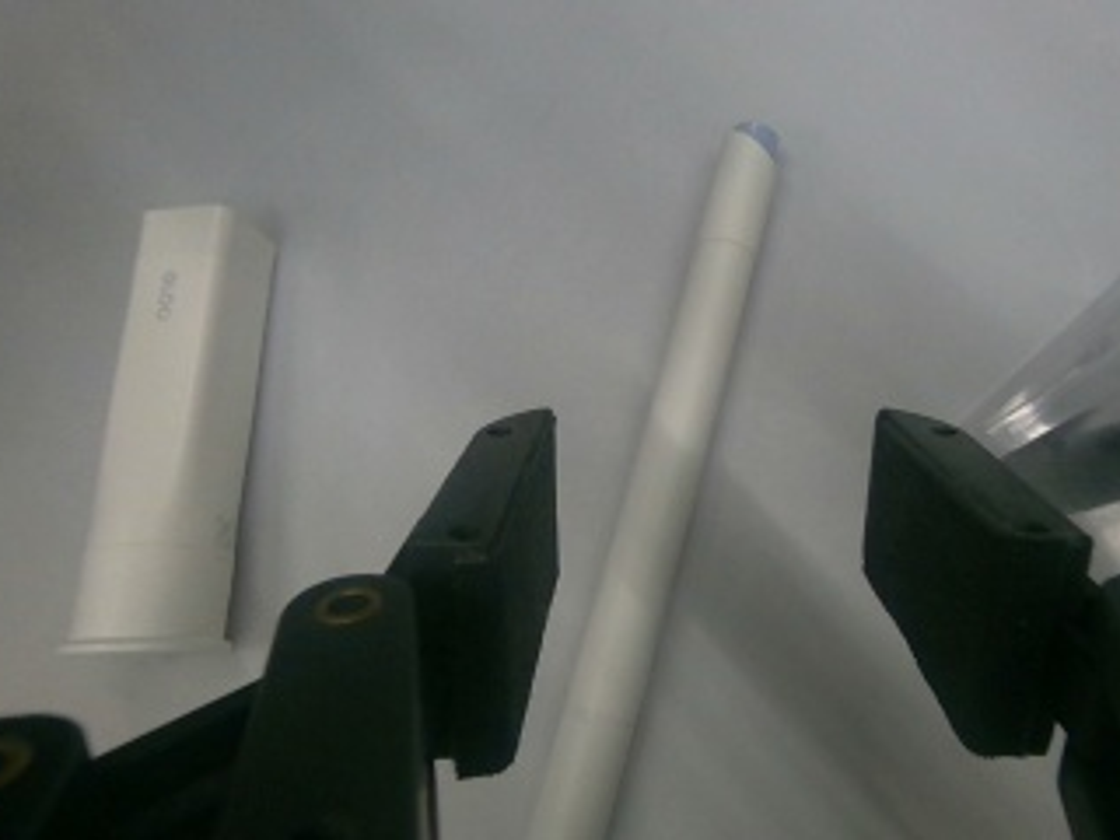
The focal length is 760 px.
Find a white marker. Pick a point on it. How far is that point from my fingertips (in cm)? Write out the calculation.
Where the fingertips would meet: at (693, 464), depth ≈ 11.2 cm
White marker: at (600, 719), depth ≈ 12.9 cm
Forward = object depth - fingertip depth = 12.9 - 11.2 = 1.7 cm
Right of the fingertips ≈ -1.4 cm
Down from the fingertips ≈ 4.4 cm
Straight-line distance = √(forward² + right² + down²) = √(1.7² + (-1.4)² + 4.4²) = 4.9 cm
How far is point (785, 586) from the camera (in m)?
0.14
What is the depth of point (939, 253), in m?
0.15
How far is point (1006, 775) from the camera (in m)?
0.13
